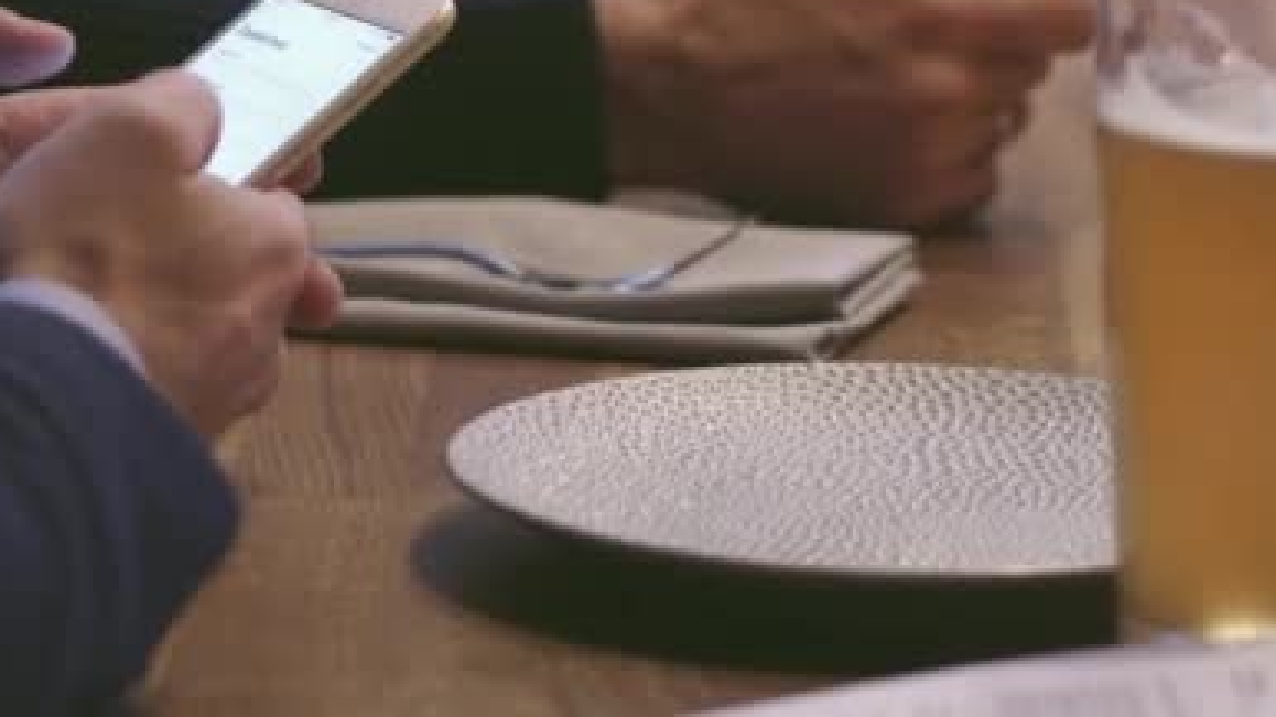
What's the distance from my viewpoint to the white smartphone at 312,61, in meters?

It's about 1.325m away.

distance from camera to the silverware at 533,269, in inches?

Estimated at 58.0in.

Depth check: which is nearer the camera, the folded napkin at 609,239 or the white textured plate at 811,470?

It looks like the white textured plate is nearer.

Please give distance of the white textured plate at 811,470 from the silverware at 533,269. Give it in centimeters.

Around 21.5cm.

